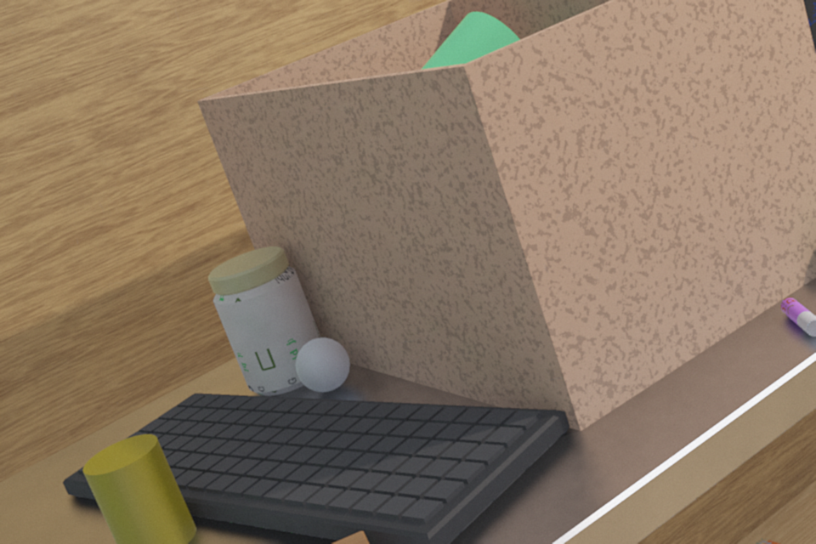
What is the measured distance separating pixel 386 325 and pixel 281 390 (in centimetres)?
11.6

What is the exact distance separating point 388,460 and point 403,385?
152 mm

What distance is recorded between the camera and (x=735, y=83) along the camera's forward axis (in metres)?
0.725

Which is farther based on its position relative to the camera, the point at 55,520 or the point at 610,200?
the point at 55,520

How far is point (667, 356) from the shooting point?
712mm

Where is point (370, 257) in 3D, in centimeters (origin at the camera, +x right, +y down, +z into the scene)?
(-2.6, -1.0, 80.9)

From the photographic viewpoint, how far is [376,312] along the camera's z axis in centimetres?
83.8

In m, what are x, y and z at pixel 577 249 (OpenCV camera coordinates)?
(0.096, -0.013, 0.670)

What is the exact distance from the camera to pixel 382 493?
65.5cm

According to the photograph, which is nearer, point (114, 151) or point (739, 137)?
point (739, 137)

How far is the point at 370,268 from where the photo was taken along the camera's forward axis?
0.816 meters

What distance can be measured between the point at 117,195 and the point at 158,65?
0.457 ft

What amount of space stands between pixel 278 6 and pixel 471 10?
0.313 meters

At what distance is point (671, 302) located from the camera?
27.97 inches

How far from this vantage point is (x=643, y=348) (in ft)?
2.303

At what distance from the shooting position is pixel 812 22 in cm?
403.7

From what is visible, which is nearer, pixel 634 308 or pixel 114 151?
pixel 634 308
